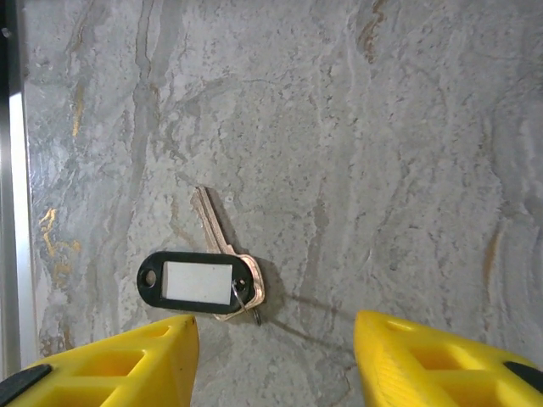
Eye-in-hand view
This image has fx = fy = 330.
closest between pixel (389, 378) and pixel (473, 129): Pixel (389, 378).
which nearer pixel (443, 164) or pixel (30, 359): Pixel (443, 164).
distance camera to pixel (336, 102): 129 millimetres.
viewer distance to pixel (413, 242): 113 millimetres.
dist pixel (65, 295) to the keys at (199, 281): 64 millimetres.
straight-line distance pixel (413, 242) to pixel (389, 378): 56 millimetres.
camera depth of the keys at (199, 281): 127 millimetres.
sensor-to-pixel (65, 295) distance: 142 millimetres.
